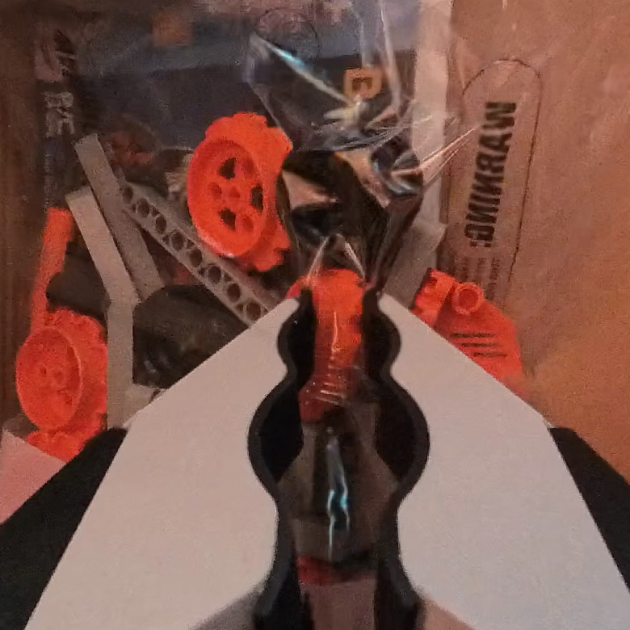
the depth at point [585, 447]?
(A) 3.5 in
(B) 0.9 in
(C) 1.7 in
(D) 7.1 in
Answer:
(A) 3.5 in
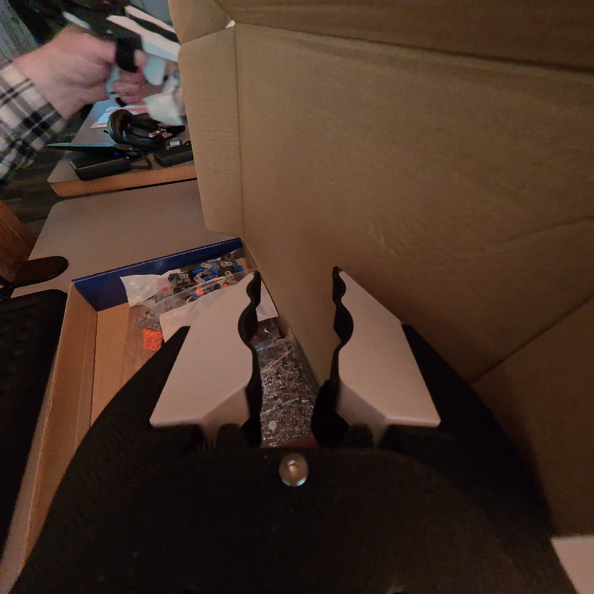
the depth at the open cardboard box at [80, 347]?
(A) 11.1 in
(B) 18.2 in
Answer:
(A) 11.1 in
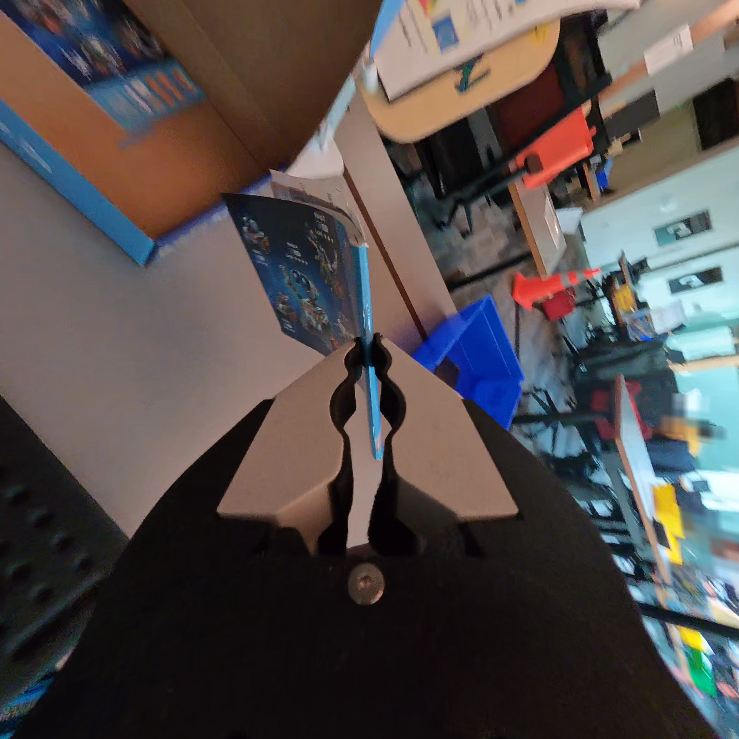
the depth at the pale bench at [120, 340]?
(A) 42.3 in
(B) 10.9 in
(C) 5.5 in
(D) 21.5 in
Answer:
(B) 10.9 in
